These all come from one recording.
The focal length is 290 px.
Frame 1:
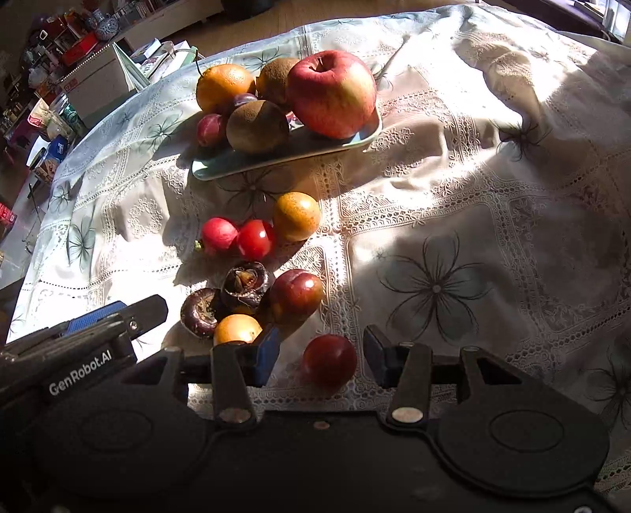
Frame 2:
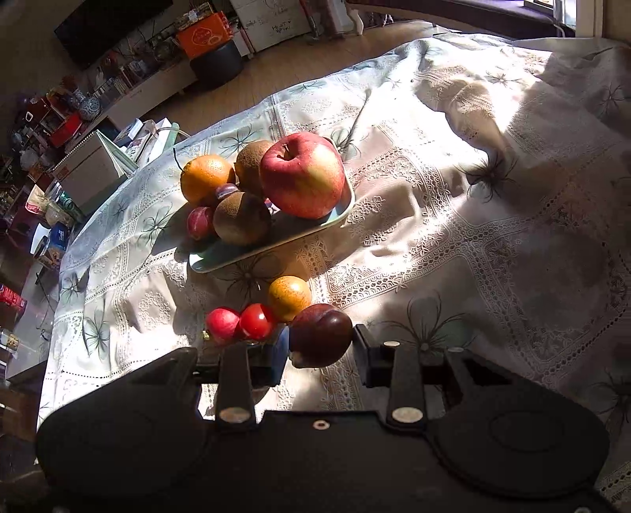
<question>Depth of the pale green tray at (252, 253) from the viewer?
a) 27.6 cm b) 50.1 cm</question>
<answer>a</answer>
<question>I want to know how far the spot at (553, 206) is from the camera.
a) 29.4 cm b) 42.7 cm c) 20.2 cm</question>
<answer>c</answer>
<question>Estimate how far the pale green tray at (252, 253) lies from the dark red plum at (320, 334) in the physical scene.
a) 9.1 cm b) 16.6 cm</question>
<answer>b</answer>
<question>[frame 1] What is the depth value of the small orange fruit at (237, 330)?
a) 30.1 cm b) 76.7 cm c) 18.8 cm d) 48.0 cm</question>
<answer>c</answer>
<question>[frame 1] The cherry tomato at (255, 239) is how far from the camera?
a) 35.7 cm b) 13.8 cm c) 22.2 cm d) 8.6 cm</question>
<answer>c</answer>
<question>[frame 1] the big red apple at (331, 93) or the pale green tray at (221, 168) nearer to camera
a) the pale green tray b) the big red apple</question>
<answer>b</answer>
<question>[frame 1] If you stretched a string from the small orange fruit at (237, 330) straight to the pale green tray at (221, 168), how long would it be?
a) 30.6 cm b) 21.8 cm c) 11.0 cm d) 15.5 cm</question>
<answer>d</answer>
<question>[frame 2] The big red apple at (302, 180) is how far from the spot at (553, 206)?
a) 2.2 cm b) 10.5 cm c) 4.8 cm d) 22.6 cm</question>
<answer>d</answer>
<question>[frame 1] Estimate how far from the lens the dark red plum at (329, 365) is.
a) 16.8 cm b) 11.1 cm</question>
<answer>a</answer>
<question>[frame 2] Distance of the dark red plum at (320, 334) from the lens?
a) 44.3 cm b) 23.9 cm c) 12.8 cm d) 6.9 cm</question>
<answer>c</answer>
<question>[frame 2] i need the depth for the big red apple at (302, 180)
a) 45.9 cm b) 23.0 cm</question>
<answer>b</answer>
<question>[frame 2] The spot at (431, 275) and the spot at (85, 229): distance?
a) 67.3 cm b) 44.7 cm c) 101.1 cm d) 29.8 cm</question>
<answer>a</answer>
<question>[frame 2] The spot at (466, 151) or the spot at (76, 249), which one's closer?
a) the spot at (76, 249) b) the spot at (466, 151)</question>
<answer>b</answer>
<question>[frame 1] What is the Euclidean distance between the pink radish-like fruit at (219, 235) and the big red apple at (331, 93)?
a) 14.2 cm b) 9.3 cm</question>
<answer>a</answer>
